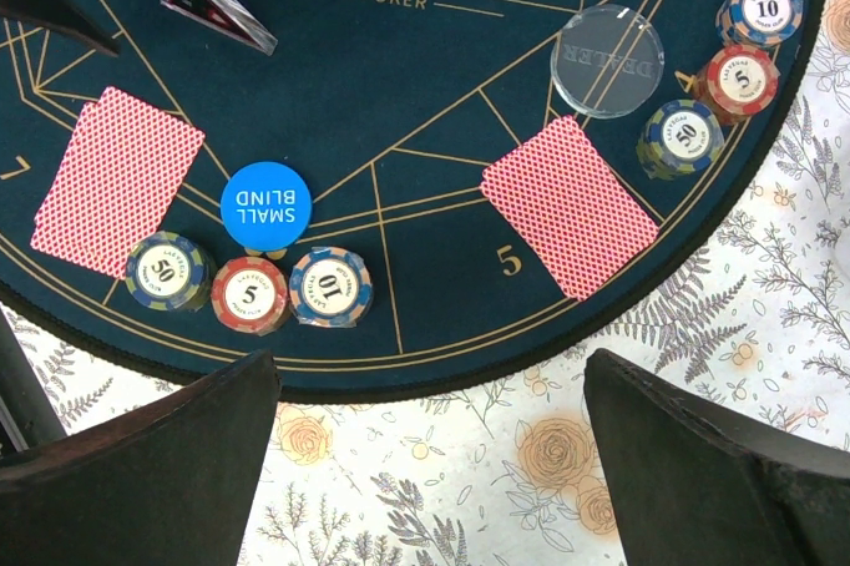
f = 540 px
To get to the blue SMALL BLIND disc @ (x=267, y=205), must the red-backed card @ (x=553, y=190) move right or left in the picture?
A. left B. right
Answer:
A. left
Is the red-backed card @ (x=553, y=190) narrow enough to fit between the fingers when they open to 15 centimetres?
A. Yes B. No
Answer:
A. Yes
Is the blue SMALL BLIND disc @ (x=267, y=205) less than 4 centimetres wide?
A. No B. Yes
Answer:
A. No
